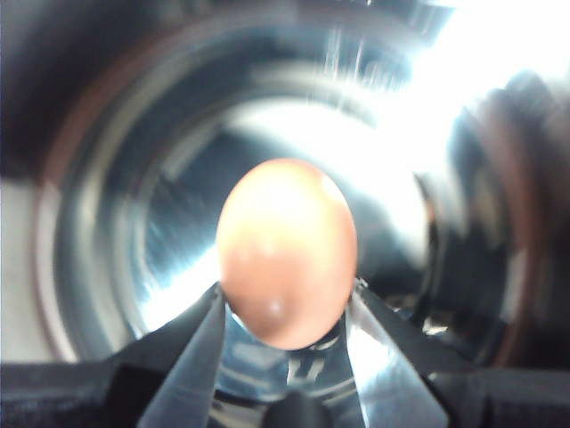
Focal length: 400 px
How about the brown-orange egg, does it exceed 90 mm across? (yes/no) no
Can you tell how far the brown-orange egg is from the camera? approximately 101 mm
